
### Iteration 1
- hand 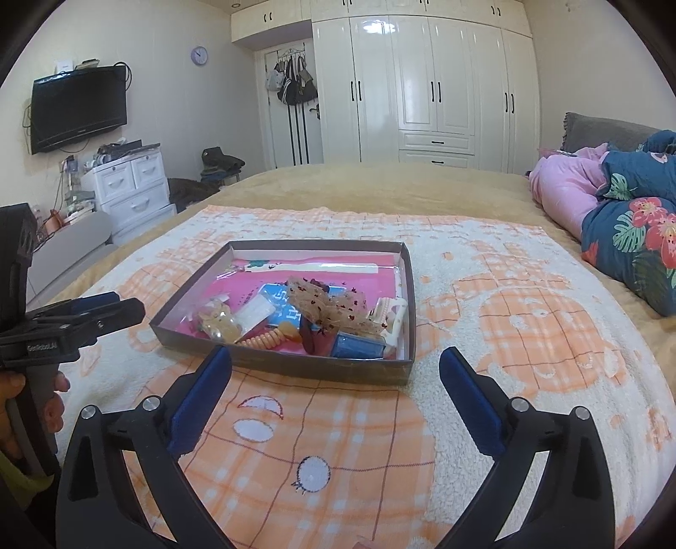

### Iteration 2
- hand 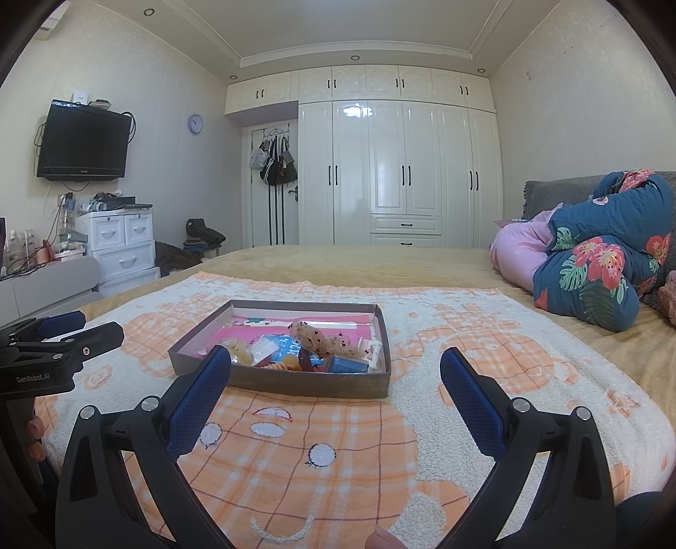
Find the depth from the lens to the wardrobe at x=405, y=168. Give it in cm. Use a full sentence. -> From the look of it, the wardrobe at x=405, y=168 is 257.2 centimetres from the camera.
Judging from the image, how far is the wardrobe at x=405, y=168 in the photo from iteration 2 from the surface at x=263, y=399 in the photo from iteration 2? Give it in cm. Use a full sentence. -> The wardrobe at x=405, y=168 in the photo from iteration 2 and the surface at x=263, y=399 in the photo from iteration 2 are 278.1 centimetres apart.
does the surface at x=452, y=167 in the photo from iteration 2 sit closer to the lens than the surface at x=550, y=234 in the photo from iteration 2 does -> No
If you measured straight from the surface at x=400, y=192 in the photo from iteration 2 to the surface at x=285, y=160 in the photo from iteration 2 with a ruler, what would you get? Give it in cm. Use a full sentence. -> A straight line from the surface at x=400, y=192 in the photo from iteration 2 to the surface at x=285, y=160 in the photo from iteration 2 would be 158.1 centimetres long.
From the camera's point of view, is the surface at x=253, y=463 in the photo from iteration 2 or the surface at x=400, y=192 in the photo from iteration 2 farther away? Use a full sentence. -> Measured from the camera, the farther of the surface at x=400, y=192 in the photo from iteration 2 and the surface at x=253, y=463 in the photo from iteration 2 is the surface at x=400, y=192 in the photo from iteration 2.
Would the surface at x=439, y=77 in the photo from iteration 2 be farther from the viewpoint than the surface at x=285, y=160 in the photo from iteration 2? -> No
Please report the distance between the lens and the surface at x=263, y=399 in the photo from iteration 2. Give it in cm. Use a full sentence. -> Relative to the camera, the surface at x=263, y=399 in the photo from iteration 2 sits at a depth of 27.9 centimetres.
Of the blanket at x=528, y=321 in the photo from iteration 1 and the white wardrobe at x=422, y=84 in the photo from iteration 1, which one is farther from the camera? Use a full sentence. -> Of the white wardrobe at x=422, y=84 in the photo from iteration 1 and the blanket at x=528, y=321 in the photo from iteration 1, the one sitting further away is the white wardrobe.
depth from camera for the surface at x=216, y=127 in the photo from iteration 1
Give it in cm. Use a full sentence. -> From the look of it, the surface at x=216, y=127 in the photo from iteration 1 is 218.0 centimetres from the camera.
